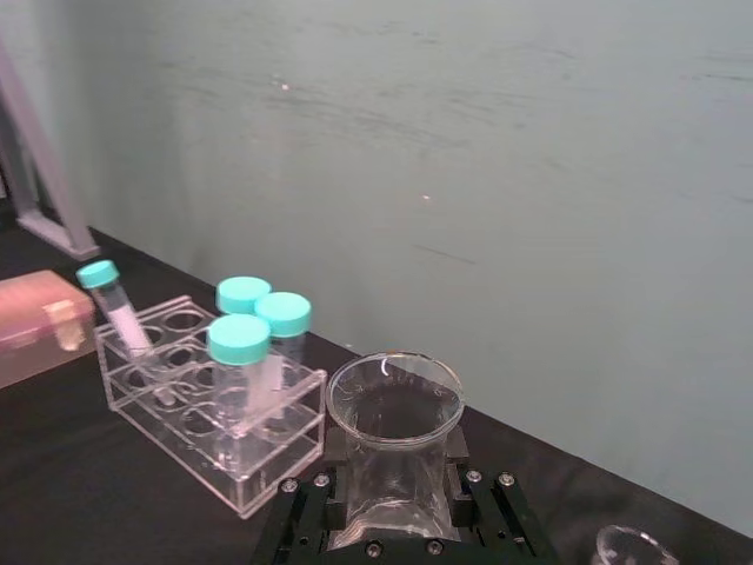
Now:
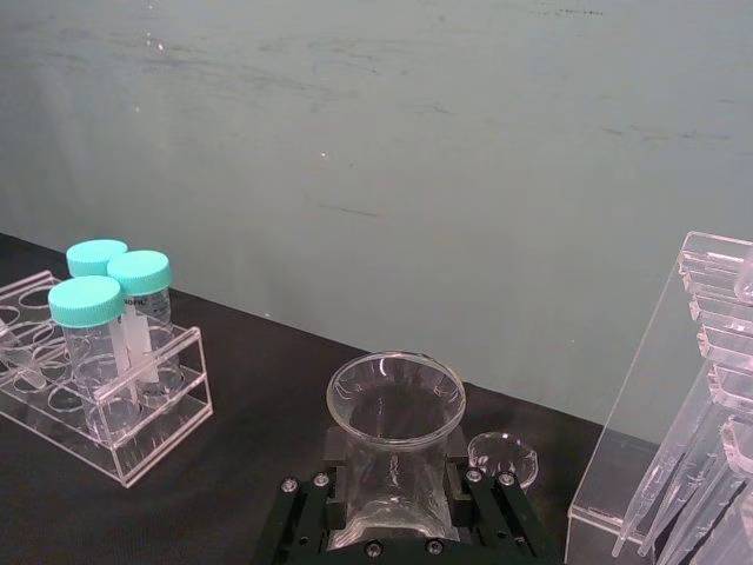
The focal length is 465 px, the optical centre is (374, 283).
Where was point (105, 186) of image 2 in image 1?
[215, 208]
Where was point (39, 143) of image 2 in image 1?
[164, 164]
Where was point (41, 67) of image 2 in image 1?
[178, 100]
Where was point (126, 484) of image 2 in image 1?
[243, 515]
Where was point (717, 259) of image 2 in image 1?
out of view
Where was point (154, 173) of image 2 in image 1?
[262, 200]
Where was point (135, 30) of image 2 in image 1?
[265, 71]
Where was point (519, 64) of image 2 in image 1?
[646, 125]
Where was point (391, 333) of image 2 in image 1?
[473, 381]
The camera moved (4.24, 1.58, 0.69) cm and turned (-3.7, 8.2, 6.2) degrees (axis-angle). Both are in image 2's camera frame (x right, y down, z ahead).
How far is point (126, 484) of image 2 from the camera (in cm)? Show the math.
Same point in image 1: (243, 515)
Lens distortion: small
Corrected for the turn = (243, 515) rotated by (3.7, -8.2, -6.2) degrees = (198, 505)
Parallax in x = 198 - 126 = 72 px
Pixels from centre = 198 - 374 = -176 px
Depth = (focal length * move right - pixels from centre * move ahead) / parallax = (465 * 4.24 - (-176) * 0.69) / 72 = (1971.6 - (-121.44)) / 72 = 2093.04 / 72 = 29.1 cm
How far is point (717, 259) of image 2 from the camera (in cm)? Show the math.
Same point in image 1: out of view, so can't triangulate
Depth by eye: about 18.4 cm
